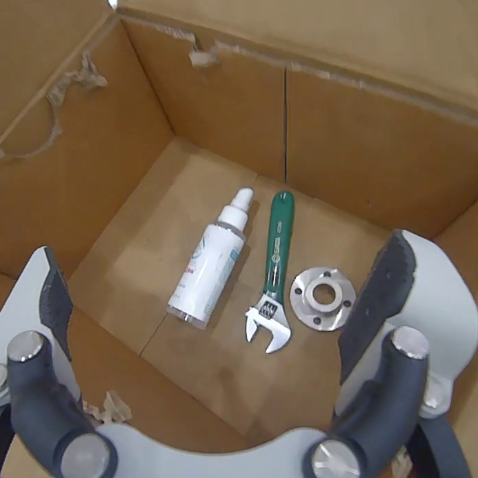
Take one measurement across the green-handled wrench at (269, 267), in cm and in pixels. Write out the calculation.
Physical size ~ 13.9 cm
Endpoints: (267, 352), (271, 205)
Apparent size = sqrt((271 - 267)**2 + (352 - 205)**2) = 147 px
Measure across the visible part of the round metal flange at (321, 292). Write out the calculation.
Physical size ~ 5.7 cm
Endpoints: (310, 328), (330, 267)
Apparent size = sqrt((330 - 310)**2 + (328 - 267)**2) = 64 px
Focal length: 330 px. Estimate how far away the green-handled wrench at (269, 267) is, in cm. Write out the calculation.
Distance = focal length * physical size / apparent size = 330 * 13.9 / 147 = 31.2 cm
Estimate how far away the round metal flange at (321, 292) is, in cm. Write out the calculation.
Distance = focal length * physical size / apparent size = 330 * 5.7 / 64 = 29.4 cm
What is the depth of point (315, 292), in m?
0.292
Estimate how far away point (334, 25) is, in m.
0.177
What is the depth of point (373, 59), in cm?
17.5
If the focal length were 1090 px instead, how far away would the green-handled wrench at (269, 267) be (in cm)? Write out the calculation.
Distance = focal length * physical size / apparent size = 1090 * 13.9 / 147 = 103.1 cm
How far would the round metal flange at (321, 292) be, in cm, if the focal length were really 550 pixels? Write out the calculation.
Distance = focal length * physical size / apparent size = 550 * 5.7 / 64 = 49.0 cm
